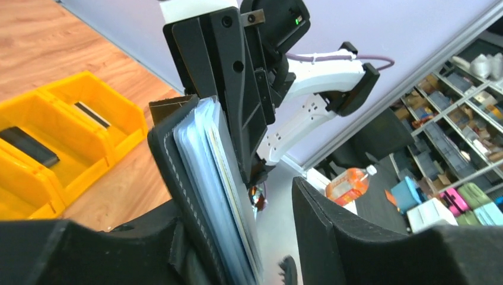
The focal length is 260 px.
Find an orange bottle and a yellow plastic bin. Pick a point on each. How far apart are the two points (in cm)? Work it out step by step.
Orange bottle: pixel (348, 186), depth ~ 89.6 cm
Yellow plastic bin: pixel (80, 88), depth ~ 54.5 cm
Difference in the image plane ~ 74.9 cm
Depth difference = 89.6 - 54.5 = 35.1 cm
Straight-line distance = sqrt(difference in the image plane**2 + depth difference**2) = sqrt(74.9**2 + 35.1**2) = 82.7 cm
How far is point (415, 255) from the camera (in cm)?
3.8
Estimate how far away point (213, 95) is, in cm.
18.2
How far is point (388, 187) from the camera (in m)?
4.067
